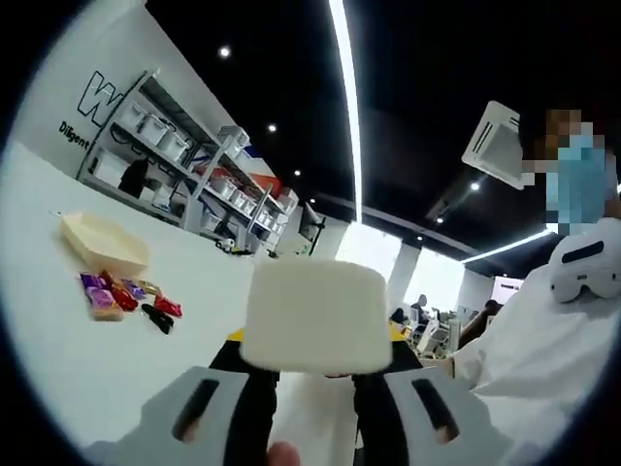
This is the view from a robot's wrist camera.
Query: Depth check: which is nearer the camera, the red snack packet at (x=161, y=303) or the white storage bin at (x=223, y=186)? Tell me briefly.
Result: The red snack packet is closer to the camera.
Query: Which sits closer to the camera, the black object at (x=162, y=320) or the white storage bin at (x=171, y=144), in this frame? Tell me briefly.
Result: Going with the black object.
